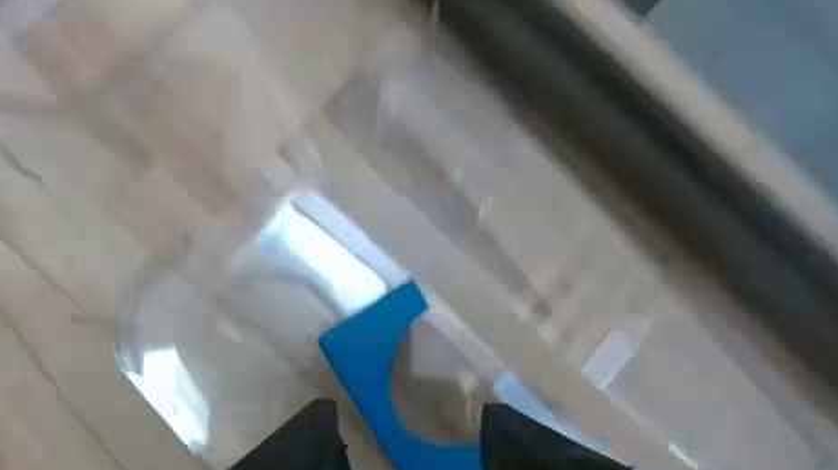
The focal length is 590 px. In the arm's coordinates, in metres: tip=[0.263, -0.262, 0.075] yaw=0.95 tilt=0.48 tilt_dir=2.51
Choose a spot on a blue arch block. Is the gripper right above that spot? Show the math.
Blue arch block: pixel (385, 387)
Spot straight below the gripper: (396, 416)
Gap right in the picture ≈ -0.003 m
Gap up in the picture ≈ 0.008 m
Picture right, in the arm's axes = (cos(yaw), sin(yaw)) = (cos(0.95), sin(0.95)) = (0.582, 0.813)
Picture up, in the arm's axes = (-sin(yaw), cos(yaw)) = (-0.813, 0.582)
Move = gap right × picture right + gap up × picture up = -0.003 × (0.582, 0.813) + 0.008 × (-0.813, 0.582) = (-0.008, 0.002) m
New position = tip + move = (0.263, -0.262) + (-0.008, 0.002) = (0.255, -0.260) m
Distance to move = √((-0.008)² + 0.002²) = 0.008 m
Lined up (within 0.02 m)? 0.008 < 0.02, so yes
